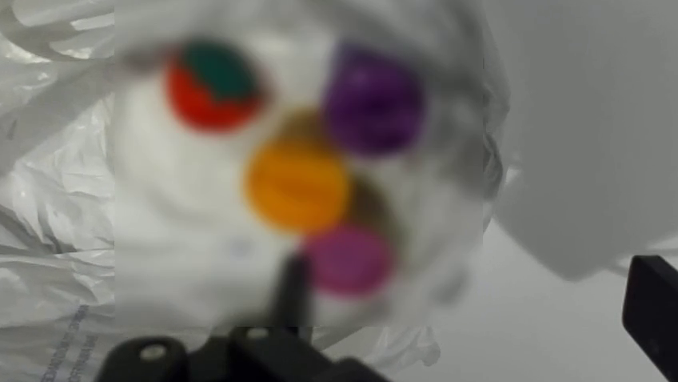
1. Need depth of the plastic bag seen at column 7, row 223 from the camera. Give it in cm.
About 36.9 centimetres
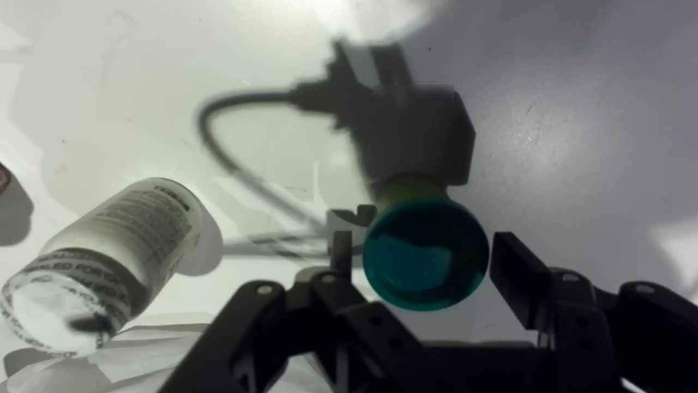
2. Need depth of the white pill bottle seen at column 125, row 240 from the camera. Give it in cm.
About 16.0 centimetres
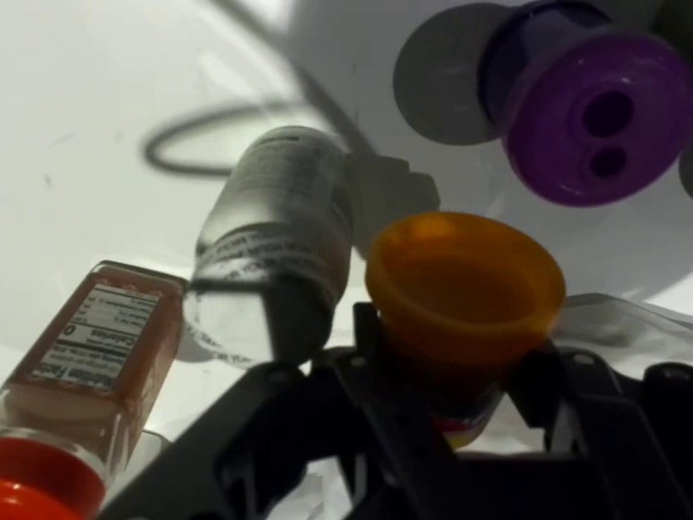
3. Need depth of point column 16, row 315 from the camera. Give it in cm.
About 25.7 centimetres
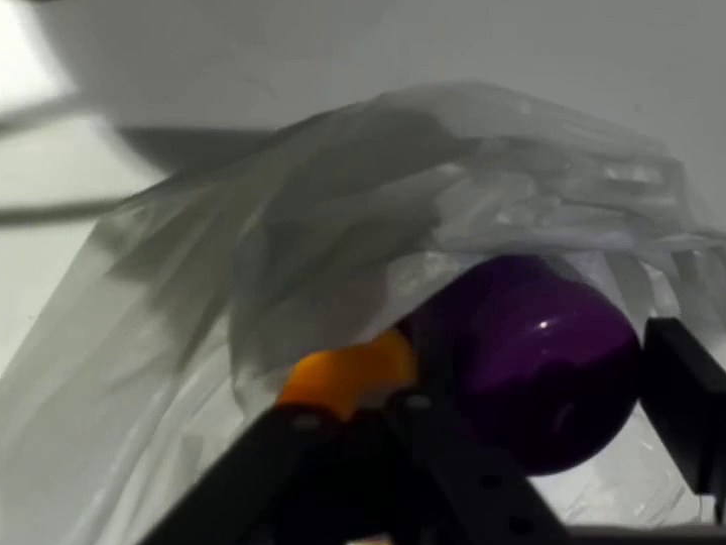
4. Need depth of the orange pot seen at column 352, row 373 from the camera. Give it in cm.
About 14.1 centimetres
